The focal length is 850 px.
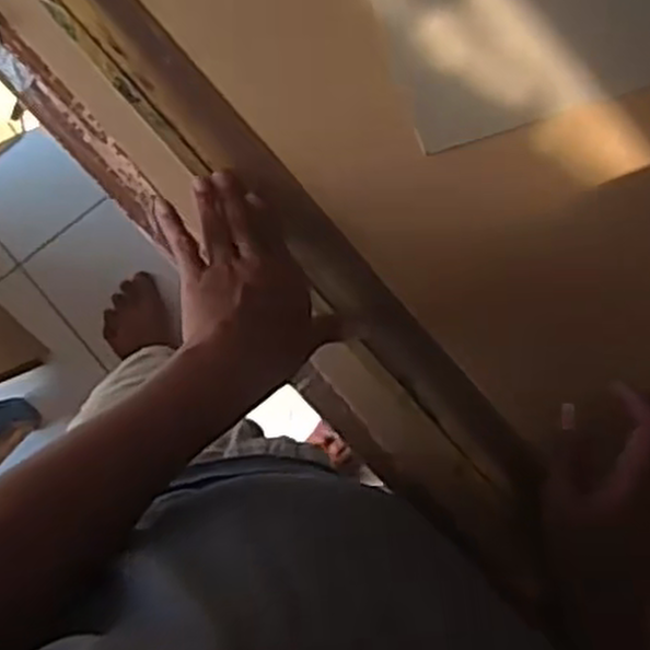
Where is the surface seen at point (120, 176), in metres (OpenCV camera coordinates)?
(-0.157, -0.116, 0.662)

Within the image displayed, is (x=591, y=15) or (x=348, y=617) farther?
(x=591, y=15)

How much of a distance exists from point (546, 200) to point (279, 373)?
272mm

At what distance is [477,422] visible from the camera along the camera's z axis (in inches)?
25.88

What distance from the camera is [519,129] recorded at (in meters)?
0.675

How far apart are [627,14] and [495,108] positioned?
0.131 metres

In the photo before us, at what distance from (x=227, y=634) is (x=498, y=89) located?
49.6 centimetres

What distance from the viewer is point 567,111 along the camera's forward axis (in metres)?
0.659

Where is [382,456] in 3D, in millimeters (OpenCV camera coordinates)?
(45, 99, 659)

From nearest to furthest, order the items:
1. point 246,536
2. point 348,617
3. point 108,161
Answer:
point 348,617, point 246,536, point 108,161

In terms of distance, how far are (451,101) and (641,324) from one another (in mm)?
238

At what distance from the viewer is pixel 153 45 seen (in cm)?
66.0

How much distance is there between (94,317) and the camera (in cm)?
156.8

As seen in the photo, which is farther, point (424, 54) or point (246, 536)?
point (424, 54)

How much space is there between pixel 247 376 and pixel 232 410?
2.4 cm

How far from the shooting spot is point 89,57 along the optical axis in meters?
0.653

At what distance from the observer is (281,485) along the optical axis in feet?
1.652

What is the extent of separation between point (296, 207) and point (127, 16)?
0.660ft

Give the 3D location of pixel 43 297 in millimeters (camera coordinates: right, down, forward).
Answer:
(-508, -54, 1576)

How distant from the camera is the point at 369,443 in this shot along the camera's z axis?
660 mm

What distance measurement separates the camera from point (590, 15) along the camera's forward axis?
0.666 metres

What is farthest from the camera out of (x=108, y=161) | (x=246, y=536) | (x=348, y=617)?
(x=108, y=161)
